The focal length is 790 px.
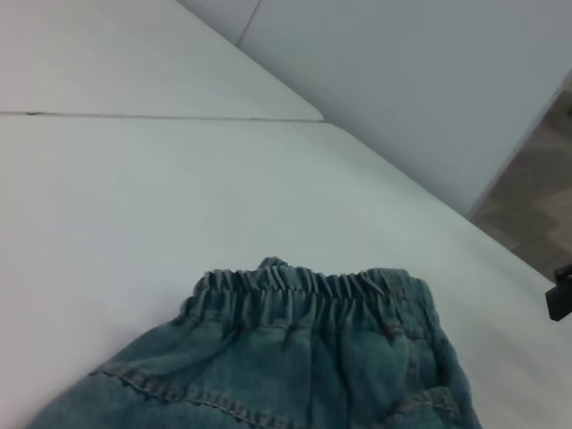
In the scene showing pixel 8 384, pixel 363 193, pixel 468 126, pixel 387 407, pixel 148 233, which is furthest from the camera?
pixel 468 126

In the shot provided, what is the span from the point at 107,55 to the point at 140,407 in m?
0.479

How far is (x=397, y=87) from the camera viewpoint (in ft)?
3.144

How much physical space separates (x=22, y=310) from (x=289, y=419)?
0.138 meters

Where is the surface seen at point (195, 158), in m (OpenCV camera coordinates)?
(-0.075, -0.046, 0.646)

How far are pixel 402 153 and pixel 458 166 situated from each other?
0.070m

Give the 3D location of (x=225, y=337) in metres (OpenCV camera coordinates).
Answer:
(-0.033, 0.066, 0.423)

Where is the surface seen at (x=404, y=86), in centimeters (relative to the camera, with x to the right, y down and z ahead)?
(14.2, -15.5, 95.4)

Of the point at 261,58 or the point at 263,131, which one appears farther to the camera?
the point at 261,58

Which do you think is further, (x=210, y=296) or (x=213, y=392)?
(x=210, y=296)

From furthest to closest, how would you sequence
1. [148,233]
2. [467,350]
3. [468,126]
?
[468,126], [467,350], [148,233]

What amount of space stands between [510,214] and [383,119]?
109.44 inches

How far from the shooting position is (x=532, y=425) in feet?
1.787

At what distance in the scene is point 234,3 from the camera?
1.052m

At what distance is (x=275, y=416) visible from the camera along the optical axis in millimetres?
382

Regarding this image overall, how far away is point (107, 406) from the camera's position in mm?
342

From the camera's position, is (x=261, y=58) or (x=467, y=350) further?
(x=261, y=58)

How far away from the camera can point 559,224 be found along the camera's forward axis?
12.725ft

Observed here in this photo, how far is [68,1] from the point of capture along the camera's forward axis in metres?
0.838

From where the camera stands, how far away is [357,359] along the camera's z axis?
1.410 ft

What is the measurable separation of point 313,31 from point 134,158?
1.575 feet

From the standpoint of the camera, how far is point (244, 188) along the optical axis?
2.116 feet

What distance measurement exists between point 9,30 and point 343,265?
35.1cm
